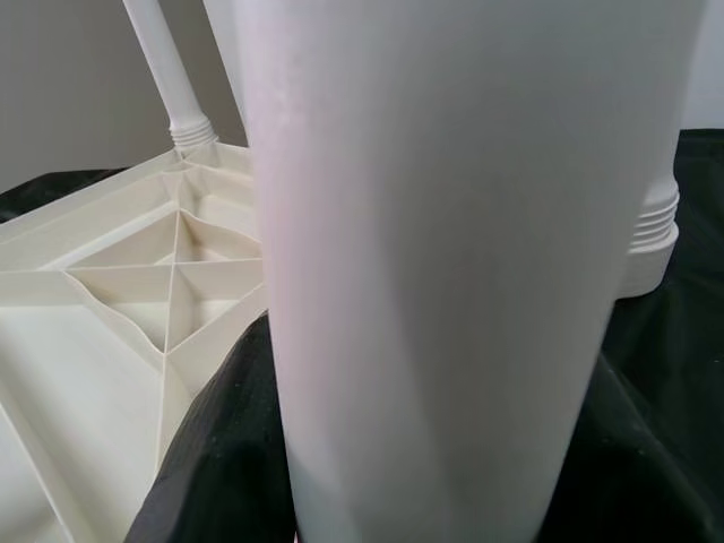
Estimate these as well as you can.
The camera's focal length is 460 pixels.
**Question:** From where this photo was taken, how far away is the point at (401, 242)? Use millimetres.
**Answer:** 50

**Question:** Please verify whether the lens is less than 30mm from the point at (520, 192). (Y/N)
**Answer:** N.

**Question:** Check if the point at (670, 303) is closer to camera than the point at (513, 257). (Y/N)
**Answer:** N.

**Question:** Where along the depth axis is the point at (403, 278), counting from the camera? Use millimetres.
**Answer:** 52

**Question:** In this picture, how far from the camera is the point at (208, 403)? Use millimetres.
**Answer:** 62

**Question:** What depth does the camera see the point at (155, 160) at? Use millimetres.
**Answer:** 459

